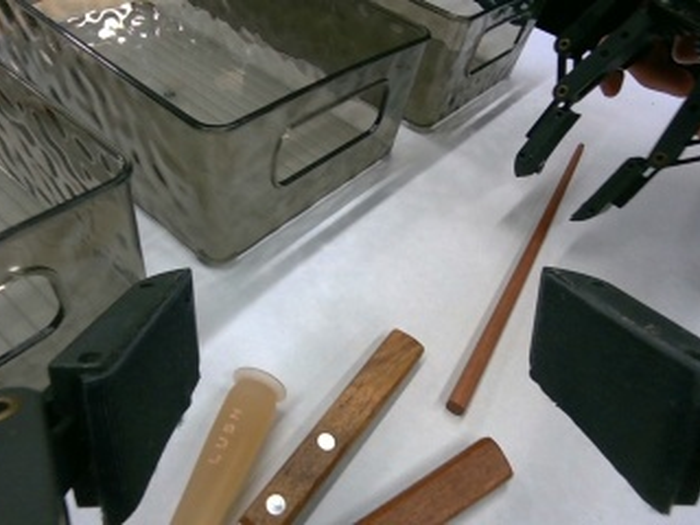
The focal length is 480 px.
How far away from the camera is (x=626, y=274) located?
0.892 feet

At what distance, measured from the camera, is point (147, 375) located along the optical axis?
73 mm

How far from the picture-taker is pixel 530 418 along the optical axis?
199mm

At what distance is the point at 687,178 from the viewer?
357 millimetres

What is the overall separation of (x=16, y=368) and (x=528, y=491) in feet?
0.601

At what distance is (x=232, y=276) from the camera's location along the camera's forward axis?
21.7cm

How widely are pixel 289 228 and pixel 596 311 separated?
180 millimetres

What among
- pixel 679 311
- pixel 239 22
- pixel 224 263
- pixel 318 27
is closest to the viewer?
pixel 224 263

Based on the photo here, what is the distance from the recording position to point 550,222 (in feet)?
0.931

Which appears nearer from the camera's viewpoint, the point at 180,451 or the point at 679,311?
the point at 180,451

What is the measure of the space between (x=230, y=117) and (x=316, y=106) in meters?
0.116

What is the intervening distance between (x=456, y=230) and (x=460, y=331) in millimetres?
68

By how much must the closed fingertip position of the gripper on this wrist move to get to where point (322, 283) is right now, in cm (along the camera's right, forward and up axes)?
(-1.7, 11.2, -0.2)

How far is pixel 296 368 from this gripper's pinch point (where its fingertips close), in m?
0.091

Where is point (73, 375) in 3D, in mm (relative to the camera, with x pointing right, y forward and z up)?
(-37, 61, -15)

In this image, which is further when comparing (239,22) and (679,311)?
(239,22)

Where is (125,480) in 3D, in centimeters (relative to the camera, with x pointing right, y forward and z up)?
(-3.2, 6.7, -3.1)

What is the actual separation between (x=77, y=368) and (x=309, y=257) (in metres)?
0.175

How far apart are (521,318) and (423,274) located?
0.052 meters

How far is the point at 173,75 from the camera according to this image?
31.6 centimetres

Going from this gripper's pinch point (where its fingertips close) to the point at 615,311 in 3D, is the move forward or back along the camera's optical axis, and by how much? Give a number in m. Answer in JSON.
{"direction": "back", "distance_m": 0.034}

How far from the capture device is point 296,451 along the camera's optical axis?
16.2 centimetres

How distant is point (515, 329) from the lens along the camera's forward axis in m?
0.230

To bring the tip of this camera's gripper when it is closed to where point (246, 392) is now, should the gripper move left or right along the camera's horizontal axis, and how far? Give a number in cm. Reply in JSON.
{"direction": "left", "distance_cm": 4.1}

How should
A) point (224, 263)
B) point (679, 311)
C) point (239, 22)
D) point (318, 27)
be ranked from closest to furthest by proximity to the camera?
point (224, 263), point (679, 311), point (318, 27), point (239, 22)

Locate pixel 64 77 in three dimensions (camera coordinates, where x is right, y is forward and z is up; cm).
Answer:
(-13.0, 20.8, 8.4)
